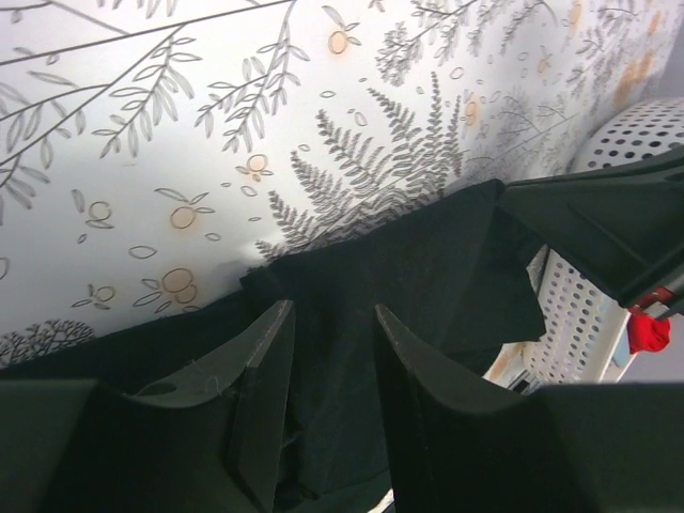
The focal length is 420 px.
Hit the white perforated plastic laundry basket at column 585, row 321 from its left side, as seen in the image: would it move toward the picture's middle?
no

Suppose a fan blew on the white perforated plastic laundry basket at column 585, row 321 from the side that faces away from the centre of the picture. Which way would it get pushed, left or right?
left

